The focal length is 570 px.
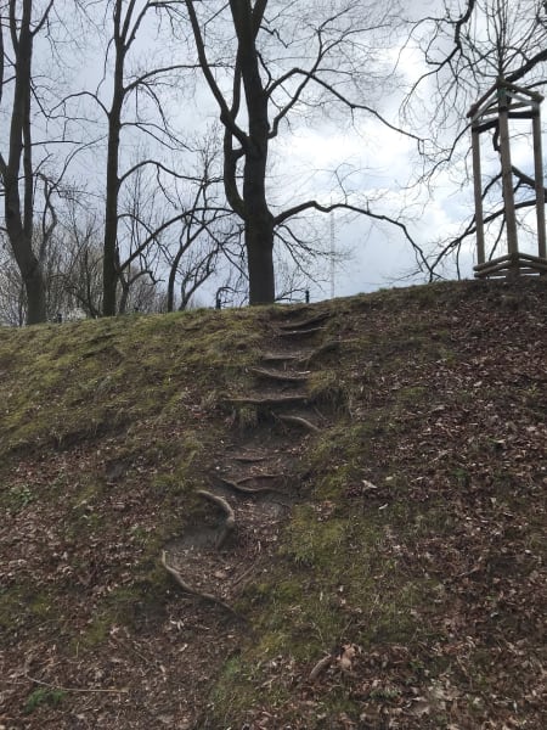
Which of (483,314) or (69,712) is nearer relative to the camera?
(69,712)

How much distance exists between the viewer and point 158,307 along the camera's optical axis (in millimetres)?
36500

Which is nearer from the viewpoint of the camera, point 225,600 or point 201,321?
point 225,600

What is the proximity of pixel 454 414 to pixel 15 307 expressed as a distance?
35.1 metres

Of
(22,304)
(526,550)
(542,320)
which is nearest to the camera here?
(526,550)

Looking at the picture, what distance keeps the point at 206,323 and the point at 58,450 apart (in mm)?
2712

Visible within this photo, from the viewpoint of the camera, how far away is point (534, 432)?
181 inches

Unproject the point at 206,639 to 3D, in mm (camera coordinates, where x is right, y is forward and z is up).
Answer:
(-453, 3832, -1840)

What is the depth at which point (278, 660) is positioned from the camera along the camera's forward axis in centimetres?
345

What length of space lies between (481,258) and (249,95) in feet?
21.2

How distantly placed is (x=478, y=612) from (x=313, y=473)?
1873mm

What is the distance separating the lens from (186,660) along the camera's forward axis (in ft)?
12.2

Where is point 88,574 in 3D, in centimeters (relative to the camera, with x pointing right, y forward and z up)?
(-150, 461, -169)

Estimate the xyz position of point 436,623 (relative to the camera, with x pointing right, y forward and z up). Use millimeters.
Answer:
(967, 3377, -1528)

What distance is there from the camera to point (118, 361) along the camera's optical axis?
25.8 feet

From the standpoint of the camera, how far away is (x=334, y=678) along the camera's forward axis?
3234mm

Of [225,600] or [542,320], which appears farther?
[542,320]

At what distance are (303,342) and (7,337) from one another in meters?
6.28

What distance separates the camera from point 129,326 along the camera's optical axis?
8906 millimetres

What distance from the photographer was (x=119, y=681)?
12.0 feet

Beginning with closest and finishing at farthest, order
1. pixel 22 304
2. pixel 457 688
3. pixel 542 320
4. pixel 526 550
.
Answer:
1. pixel 457 688
2. pixel 526 550
3. pixel 542 320
4. pixel 22 304

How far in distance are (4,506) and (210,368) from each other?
2.67 metres

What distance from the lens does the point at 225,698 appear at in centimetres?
331
